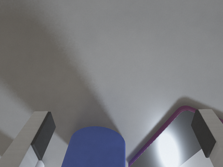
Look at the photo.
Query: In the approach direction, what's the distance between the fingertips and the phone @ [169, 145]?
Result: Roughly 2.4in ahead of the tips.
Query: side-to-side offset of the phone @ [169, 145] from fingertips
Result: For the phone @ [169, 145]: 2.5in to the right.
